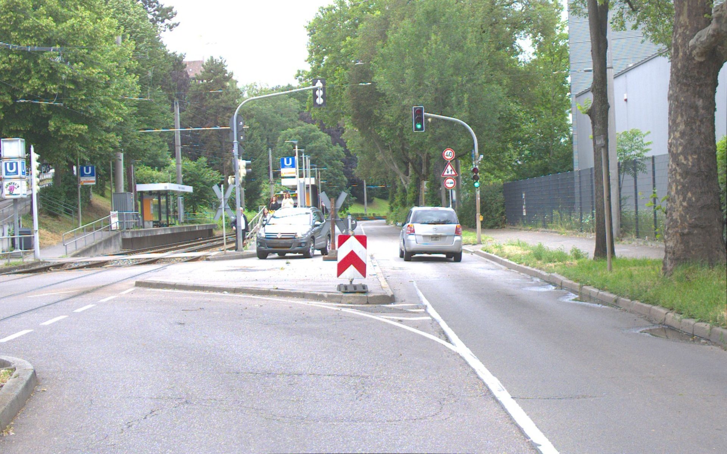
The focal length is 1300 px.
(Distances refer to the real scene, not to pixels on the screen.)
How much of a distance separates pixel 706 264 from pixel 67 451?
1281 cm

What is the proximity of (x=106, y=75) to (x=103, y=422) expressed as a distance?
50.0 meters

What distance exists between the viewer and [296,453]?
26.6 ft

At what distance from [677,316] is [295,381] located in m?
7.60

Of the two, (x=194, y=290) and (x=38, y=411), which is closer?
(x=38, y=411)

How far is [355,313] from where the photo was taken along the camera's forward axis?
19230mm

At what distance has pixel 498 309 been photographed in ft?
67.1

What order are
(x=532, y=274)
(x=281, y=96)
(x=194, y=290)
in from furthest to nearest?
(x=281, y=96) > (x=532, y=274) > (x=194, y=290)

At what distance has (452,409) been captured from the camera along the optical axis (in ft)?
33.0

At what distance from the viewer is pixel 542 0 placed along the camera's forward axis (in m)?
73.7

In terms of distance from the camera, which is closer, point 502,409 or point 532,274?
point 502,409

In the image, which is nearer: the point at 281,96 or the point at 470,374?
the point at 470,374

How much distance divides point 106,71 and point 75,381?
4719cm

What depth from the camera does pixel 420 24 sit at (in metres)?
67.2

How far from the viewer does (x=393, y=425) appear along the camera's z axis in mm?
9286

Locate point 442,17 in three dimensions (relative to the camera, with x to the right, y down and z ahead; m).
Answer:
(4.21, -10.61, 67.49)

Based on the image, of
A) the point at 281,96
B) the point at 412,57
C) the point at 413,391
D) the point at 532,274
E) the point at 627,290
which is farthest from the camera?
the point at 412,57

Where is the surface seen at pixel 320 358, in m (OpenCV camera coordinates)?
(-0.42, 1.40, 13.45)

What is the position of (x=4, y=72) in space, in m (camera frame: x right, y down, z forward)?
(-15.63, -6.55, 56.91)

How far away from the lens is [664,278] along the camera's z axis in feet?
72.0

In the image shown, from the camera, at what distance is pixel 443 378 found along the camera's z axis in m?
11.9

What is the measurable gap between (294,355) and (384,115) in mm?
65428

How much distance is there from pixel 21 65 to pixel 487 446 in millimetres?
51816
